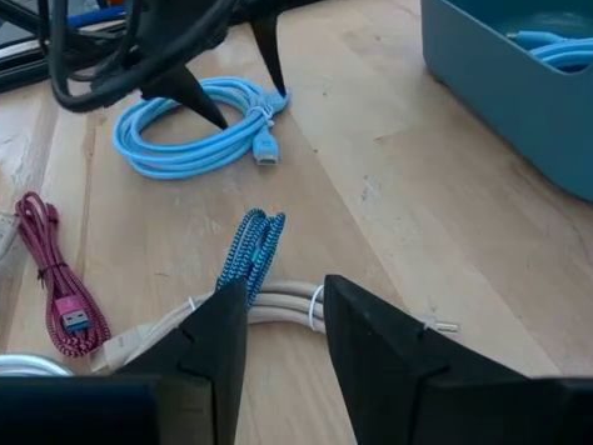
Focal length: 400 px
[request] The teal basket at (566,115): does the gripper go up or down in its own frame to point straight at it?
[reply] It's up.
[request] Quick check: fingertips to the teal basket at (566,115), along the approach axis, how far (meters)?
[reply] 0.126m along the approach axis.
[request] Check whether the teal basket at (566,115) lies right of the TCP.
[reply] Yes.
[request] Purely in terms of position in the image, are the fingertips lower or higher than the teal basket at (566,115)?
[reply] In the image, the fingertips appear lower than the teal basket at (566,115).
